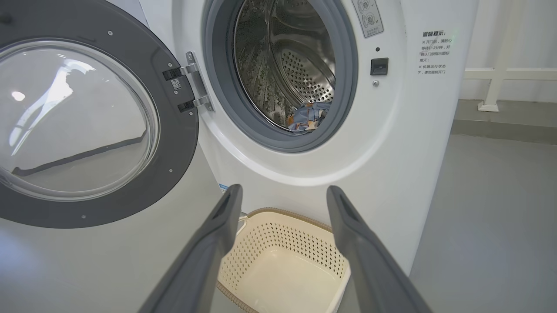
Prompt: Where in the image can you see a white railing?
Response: (x=495, y=74)

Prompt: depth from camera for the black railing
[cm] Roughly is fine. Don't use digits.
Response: not in the image

